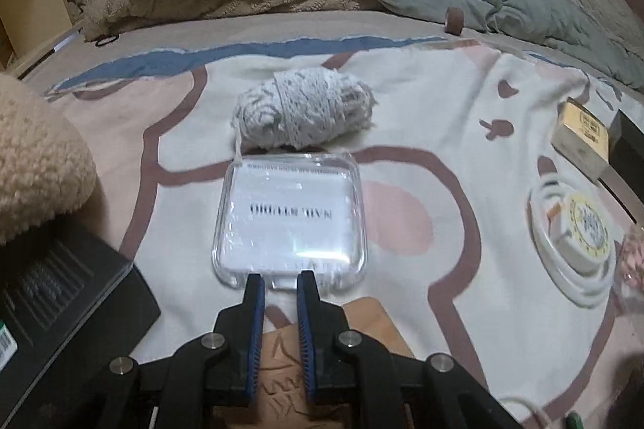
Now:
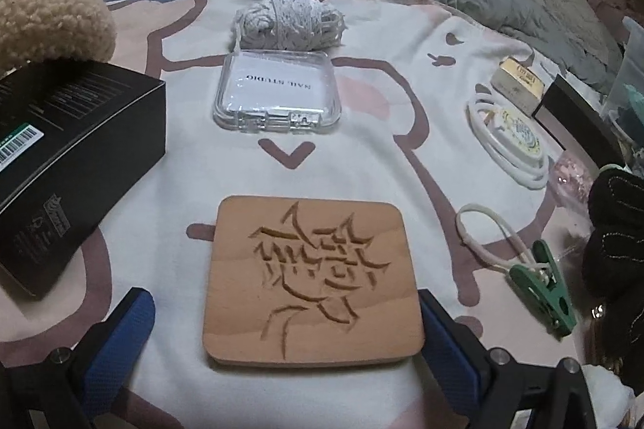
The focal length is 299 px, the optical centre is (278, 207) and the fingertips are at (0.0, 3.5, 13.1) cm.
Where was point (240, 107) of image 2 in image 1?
[243, 262]
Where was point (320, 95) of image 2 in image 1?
[344, 227]
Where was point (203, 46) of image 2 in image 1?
[203, 147]
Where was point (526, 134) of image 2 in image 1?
[595, 228]
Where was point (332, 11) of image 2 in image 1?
[354, 86]
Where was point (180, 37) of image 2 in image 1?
[178, 133]
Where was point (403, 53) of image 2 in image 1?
[451, 132]
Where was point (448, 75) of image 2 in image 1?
[506, 153]
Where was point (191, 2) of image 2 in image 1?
[190, 80]
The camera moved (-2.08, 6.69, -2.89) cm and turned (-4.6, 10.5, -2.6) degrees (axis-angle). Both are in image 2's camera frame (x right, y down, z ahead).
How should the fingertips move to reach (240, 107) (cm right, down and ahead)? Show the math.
Same point in image 1: (243, 262)
Lens distortion: small
Without the rotation = (243, 262) rotated by (4.6, -10.5, 2.6) degrees = (184, 236)
Disparity in y = 236 - 107 = 129 px
Pixels from centre = 236 - 207 = 29 px
Depth = (focal length * move down - pixels from centre * move ahead) / disparity = (299 * 6.69 - 29 * (-2.89)) / 129 = (2000.31 - (-83.81)) / 129 = 2084.12 / 129 = 16.2 cm
Right of the camera ~ -2.1 cm
Down from the camera ~ -5.6 cm
From the fingertips = (right, down, depth) - fingertips = (-2.1, -5.6, 16.2) - (0.0, 3.5, 13.1) = (-2.1, -9.1, 3.1) cm
Would closing now pinch that exact spot? no
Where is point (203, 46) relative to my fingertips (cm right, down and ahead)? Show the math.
Same point in image 1: (203, 147)
Lens distortion: too large to triangulate
Depth ~ 19.7 cm
Right of the camera ~ -5.7 cm
Down from the camera ~ -12.2 cm
From the fingertips = (right, down, depth) - fingertips = (-5.7, -12.2, 19.7) - (0.0, 3.5, 13.1) = (-5.7, -15.7, 6.6) cm
Would closing now pinch that exact spot? no
